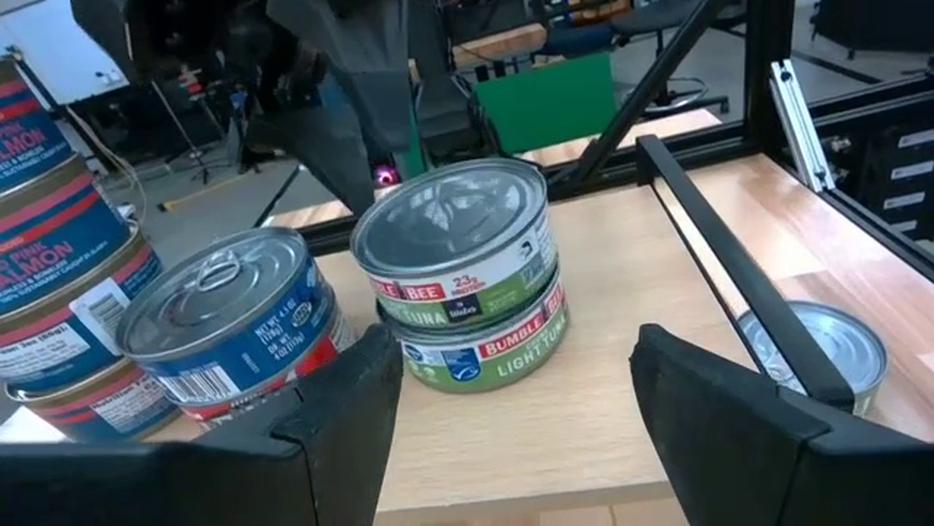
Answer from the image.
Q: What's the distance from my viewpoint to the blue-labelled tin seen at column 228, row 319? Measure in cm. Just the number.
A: 18.1
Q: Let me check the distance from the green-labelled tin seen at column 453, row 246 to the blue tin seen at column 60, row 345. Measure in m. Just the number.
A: 0.174
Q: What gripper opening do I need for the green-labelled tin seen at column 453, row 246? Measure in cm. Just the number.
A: 7.2
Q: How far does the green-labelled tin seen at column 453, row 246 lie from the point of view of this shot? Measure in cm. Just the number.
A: 17.7
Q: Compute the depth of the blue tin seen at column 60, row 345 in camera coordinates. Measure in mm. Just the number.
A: 198
